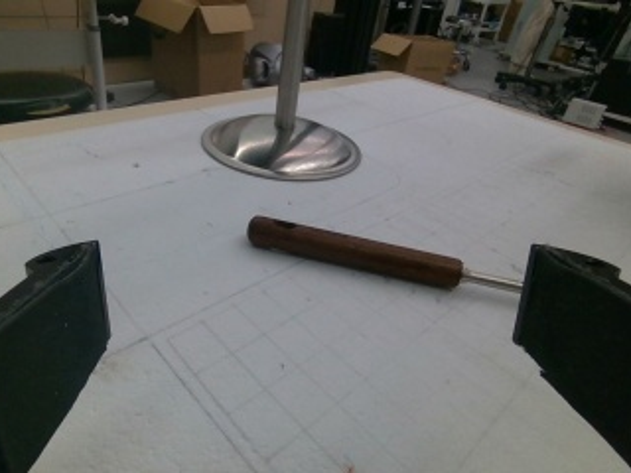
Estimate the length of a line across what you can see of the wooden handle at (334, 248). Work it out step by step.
Physical size ≈ 12.4 cm
Edges: (250, 230), (460, 275)
Size in the image = √((460 − 250)² + (275 − 230)²) = 215 px
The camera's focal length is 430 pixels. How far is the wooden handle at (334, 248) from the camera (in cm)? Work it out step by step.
Depth = focal length × physical size ÷ size in the image = 430 × 12.4 ÷ 215 = 24.8 cm
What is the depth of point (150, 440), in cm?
15.7
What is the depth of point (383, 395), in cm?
18.4
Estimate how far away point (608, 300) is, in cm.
7.2
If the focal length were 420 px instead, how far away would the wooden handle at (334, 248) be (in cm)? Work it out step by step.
Depth = focal length × physical size ÷ size in the image = 420 × 12.4 ÷ 215 = 24.2 cm
